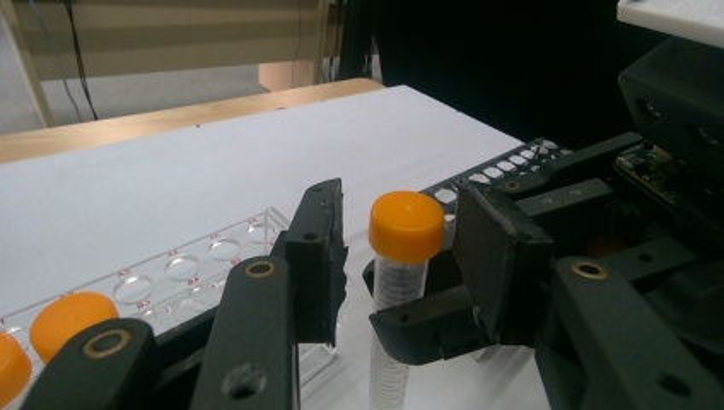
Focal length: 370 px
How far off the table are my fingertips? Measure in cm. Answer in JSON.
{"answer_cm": 15.3}

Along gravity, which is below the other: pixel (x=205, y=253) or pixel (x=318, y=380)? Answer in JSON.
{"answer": "pixel (x=318, y=380)"}

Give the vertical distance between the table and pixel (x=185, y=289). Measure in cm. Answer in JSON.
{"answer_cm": 6.9}

